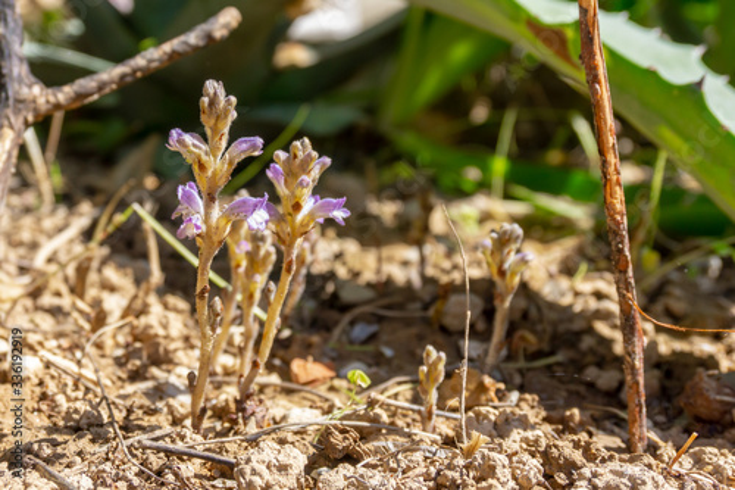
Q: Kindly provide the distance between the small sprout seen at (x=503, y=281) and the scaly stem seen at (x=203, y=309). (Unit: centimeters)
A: Best guess: 10.8cm.
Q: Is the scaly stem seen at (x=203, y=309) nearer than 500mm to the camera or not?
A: Yep.
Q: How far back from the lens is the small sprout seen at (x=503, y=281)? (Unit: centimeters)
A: Maybe 41.1cm.
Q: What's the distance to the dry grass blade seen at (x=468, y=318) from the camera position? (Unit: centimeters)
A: Looks like 38.1cm.
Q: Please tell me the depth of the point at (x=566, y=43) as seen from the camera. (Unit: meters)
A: It's roughly 0.442m from the lens.
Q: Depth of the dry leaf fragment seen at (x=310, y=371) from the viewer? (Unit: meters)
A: It's 0.427m away.
